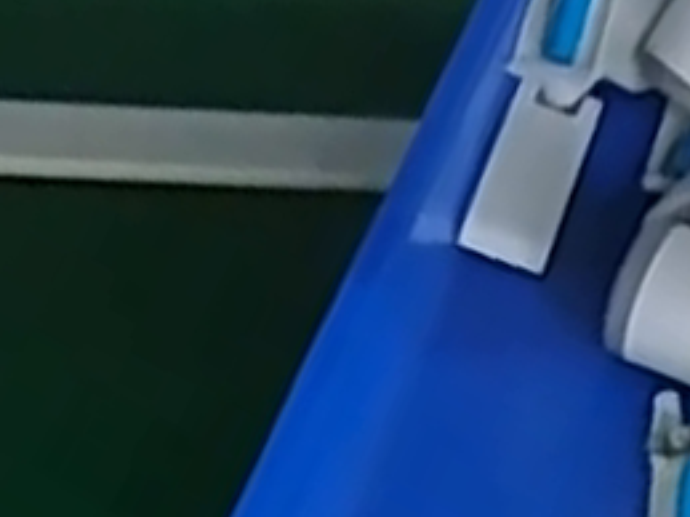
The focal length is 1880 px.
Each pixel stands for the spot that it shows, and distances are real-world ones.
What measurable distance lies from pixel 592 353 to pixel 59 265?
236 millimetres

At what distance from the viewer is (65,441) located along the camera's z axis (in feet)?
2.69

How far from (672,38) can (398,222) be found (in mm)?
169

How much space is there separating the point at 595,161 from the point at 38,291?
249mm

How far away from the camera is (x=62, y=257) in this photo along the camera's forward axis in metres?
0.82

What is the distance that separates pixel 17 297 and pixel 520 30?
0.25 meters

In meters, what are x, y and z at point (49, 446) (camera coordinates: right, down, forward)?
(-0.127, 0.081, 0.817)

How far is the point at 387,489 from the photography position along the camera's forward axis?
71.4 centimetres

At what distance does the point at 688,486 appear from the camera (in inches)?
27.22

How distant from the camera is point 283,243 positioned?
835mm

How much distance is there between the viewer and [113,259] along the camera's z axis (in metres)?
0.83

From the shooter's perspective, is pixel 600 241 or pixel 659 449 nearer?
pixel 659 449

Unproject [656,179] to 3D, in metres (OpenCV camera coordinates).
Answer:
(0.134, -0.034, 0.805)

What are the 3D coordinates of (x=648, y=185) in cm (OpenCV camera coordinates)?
(13.1, -3.2, 80.7)

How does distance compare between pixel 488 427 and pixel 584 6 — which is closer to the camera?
pixel 488 427

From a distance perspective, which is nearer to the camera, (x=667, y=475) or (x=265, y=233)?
(x=667, y=475)

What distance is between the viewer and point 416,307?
77.1cm

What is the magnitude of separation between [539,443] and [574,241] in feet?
0.35

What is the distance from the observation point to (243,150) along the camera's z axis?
0.85m

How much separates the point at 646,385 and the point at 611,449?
0.03 meters

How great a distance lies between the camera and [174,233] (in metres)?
0.83
